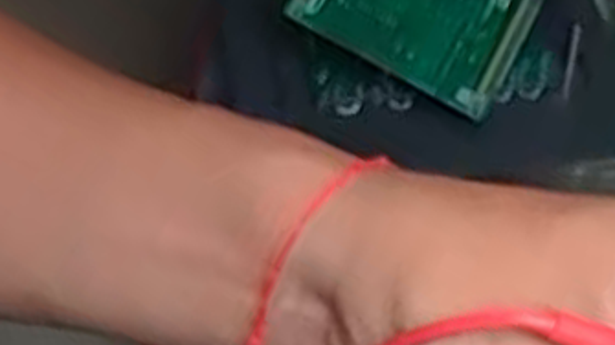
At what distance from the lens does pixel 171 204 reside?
0.33 metres

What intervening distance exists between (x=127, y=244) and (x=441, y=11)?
0.40 m

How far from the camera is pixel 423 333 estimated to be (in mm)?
279

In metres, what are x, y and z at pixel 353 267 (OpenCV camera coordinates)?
(0.011, 0.021, 0.294)

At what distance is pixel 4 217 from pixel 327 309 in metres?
0.10

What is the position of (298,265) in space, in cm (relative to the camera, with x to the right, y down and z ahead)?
(-0.2, 2.2, 30.6)

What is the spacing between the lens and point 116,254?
13.30 inches

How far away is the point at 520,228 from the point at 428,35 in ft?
1.33

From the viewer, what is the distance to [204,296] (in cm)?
33.1

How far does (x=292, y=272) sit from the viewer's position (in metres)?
0.31

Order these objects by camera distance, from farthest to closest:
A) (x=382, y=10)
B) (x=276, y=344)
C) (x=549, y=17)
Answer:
(x=549, y=17) > (x=382, y=10) > (x=276, y=344)

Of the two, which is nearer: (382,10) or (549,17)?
(382,10)

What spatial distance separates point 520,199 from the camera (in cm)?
29.7

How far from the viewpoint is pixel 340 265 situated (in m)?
0.30

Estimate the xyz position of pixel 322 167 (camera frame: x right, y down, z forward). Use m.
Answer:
(0.004, -0.001, 0.314)

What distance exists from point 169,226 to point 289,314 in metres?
0.04

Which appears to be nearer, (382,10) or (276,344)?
(276,344)

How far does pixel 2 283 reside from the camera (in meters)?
0.36

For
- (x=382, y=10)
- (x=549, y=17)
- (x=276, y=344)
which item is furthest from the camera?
(x=549, y=17)

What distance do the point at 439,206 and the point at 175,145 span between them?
0.08 meters

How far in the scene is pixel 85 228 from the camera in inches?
13.37
